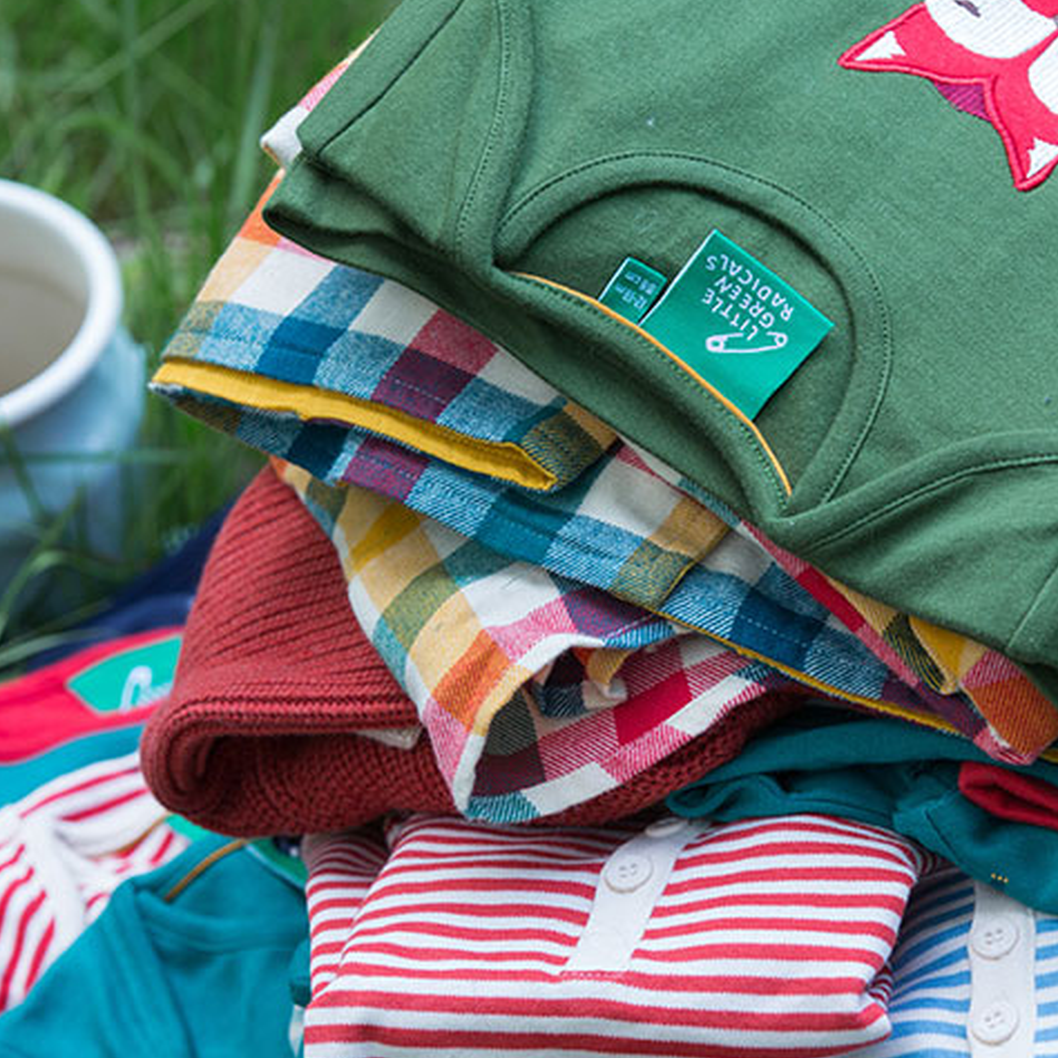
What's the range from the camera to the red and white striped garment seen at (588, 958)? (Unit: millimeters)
It's about 841 mm away.
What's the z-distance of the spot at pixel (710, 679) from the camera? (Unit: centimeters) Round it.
Around 85 cm.
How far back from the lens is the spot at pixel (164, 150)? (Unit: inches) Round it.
It's 57 in away.
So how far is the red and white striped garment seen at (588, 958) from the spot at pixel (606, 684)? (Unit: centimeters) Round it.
It comes to 8 cm.
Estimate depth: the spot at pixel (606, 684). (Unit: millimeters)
The depth is 847 mm.
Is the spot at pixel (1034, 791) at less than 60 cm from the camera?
No.
